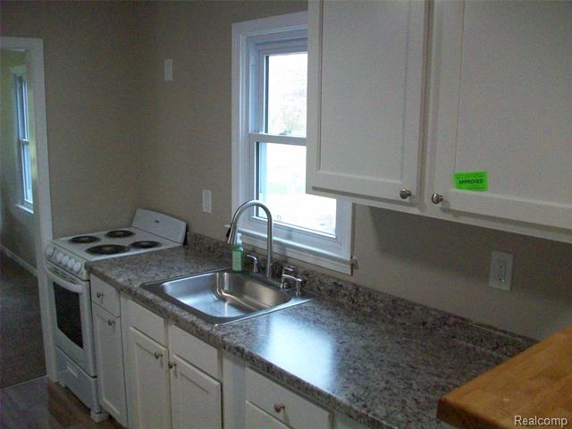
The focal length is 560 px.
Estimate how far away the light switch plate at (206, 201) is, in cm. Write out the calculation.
Opposite edges: (206, 189), (206, 213)
Physical span ≈ 13.5 cm
Span in pixels = 213 − 189 = 24 px
Depth = focal length × physical span ÷ span in pixels = 560 × 13.5 ÷ 24 = 315.0 cm
